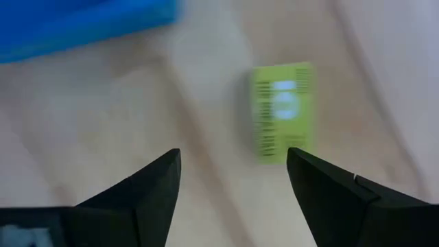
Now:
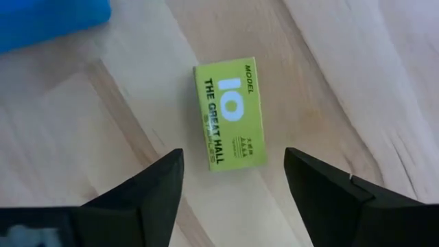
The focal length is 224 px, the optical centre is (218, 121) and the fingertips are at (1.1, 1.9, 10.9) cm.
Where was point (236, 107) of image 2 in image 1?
[289, 107]
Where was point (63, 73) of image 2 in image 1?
[132, 64]
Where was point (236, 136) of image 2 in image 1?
[287, 133]
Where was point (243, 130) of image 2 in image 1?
[294, 129]
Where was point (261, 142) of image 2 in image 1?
[311, 141]
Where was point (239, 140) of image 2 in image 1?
[291, 137]
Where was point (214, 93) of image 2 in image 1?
[269, 93]
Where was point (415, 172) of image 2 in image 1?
out of view
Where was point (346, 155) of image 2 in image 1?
[387, 163]
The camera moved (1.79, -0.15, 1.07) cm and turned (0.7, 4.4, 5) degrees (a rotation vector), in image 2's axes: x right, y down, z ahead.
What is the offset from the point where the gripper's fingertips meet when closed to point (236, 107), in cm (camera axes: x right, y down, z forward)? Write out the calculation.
In image 1: (289, 107)
Lens distortion: small
With the camera's turn undone = (289, 107) rotated by (-0.7, -4.4, -5) degrees = (269, 105)
Disparity in x = 269 - 236 = 33 px
Pixels from centre = 269 - 218 = 51 px
Depth = (focal length * move right - pixels from centre * move ahead) / disparity = (224 * 1.79 - 51 * 1.07) / 33 = (400.96 - 54.57) / 33 = 346.39 / 33 = 10.5 cm
Right of the camera = (x - centre x) * depth / focal length = (236 - 218) * 10.5 / 224 = 0.8 cm
Down from the camera = (y - centre y) * depth / focal length = (107 - 121) * 10.5 / 224 = -0.7 cm
Offset = (right, down, depth) - fingertips = (0.8, -0.7, 10.5) - (1.1, 1.9, 10.9) = (-0.3, -2.6, -0.4) cm
Would the fingertips close on that exact spot? no
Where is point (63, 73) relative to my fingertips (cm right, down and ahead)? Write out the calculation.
In image 1: (132, 64)
Lens distortion: small
With the camera's turn undone = (132, 64) rotated by (-0.7, -4.4, -5) degrees = (107, 74)
Disparity in x = 107 - 63 = 44 px
Pixels from centre = 107 - 218 = -111 px
Depth = (focal length * move right - pixels from centre * move ahead) / disparity = (224 * 1.79 - (-111) * 1.07) / 44 = (400.96 - (-118.77)) / 44 = 519.73 / 44 = 11.8 cm
Right of the camera ≈ -8.3 cm
Down from the camera ≈ -2.6 cm
Offset = (right, down, depth) - fingertips = (-8.3, -2.6, 11.8) - (1.1, 1.9, 10.9) = (-9.4, -4.5, 0.9) cm
Would the fingertips close on that exact spot? no
